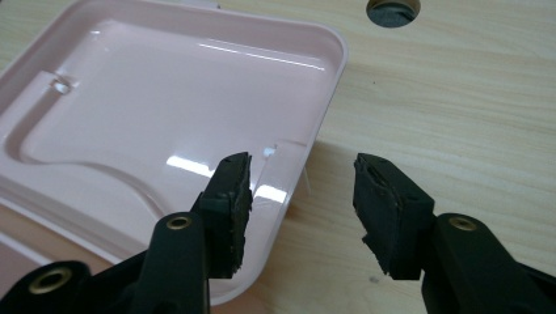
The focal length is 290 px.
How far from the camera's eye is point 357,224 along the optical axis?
222mm

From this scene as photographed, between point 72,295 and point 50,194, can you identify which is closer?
point 72,295

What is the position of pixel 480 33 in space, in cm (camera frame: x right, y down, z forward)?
(17.9, -10.9, 24.9)

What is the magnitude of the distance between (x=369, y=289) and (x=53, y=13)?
1.671 feet

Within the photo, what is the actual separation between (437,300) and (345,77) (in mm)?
227

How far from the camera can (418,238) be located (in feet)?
0.237

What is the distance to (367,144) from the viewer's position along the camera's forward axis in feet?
0.788

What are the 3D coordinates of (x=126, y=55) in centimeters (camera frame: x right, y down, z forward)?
(-11.5, -7.7, 21.5)

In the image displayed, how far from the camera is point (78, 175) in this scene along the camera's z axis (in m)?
0.172

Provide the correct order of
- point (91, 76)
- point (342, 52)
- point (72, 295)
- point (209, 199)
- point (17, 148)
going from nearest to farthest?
point (72, 295) → point (209, 199) → point (342, 52) → point (17, 148) → point (91, 76)

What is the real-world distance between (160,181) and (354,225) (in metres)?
0.145

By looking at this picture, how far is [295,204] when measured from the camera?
237 millimetres

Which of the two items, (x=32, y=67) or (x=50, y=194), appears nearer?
(x=50, y=194)

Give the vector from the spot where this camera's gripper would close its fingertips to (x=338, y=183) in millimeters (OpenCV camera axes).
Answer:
(42, 16, 122)

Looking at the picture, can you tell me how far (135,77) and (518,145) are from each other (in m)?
0.290

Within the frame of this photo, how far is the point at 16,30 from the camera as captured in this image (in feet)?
1.290

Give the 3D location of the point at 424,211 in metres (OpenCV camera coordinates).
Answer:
(0.036, 0.014, 0.070)

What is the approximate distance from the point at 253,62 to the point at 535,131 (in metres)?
0.218

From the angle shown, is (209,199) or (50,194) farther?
(50,194)

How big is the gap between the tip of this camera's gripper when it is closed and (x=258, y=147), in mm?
59

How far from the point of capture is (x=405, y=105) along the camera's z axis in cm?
24.3

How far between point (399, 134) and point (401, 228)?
183mm

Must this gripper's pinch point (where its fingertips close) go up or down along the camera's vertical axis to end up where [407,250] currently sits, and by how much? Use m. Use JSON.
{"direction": "down", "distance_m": 0.018}

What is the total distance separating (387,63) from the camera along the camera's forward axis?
0.259 m

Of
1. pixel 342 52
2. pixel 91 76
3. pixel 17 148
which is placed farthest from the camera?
pixel 91 76

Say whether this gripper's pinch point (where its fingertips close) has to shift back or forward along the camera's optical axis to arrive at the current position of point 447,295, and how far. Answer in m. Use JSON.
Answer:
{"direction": "back", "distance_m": 0.052}

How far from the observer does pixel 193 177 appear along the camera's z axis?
168mm
